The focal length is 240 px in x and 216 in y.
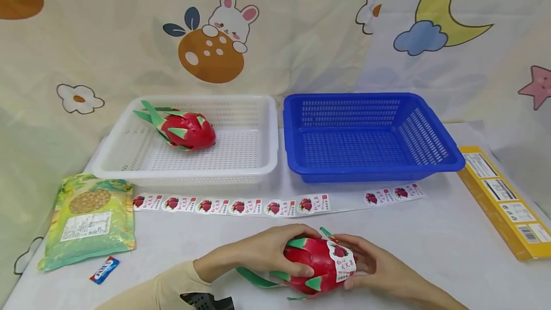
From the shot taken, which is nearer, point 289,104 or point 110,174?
point 110,174

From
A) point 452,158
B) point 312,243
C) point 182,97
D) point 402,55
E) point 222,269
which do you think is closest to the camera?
point 222,269

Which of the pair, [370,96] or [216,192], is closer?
[216,192]

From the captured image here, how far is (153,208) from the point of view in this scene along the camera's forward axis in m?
0.510

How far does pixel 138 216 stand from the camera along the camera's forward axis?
0.502 metres

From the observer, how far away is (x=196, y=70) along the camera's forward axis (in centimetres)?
54.5

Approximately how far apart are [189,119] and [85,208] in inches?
11.18

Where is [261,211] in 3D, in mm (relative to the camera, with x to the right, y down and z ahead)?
(-30, 132, 503)

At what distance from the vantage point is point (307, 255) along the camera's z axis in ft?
1.166

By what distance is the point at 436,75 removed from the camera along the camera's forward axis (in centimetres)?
56.7

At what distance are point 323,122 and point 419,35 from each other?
28.9 cm

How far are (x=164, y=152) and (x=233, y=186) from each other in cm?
21.7

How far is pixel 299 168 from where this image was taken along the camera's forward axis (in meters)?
0.566

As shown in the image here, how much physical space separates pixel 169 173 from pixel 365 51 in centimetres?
52.1

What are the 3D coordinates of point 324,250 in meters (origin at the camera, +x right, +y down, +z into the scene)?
(0.073, 0.159, 0.355)

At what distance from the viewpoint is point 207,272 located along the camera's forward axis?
0.327 metres

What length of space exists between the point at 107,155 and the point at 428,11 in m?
0.690

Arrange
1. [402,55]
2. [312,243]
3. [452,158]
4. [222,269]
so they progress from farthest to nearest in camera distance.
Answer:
[402,55], [452,158], [312,243], [222,269]

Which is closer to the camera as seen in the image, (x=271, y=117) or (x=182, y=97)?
(x=271, y=117)

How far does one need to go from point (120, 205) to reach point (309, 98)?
19.42 inches

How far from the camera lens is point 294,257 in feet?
1.177

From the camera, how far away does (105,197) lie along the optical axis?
0.500 meters

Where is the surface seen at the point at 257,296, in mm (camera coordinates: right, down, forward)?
(-30, 264, 401)
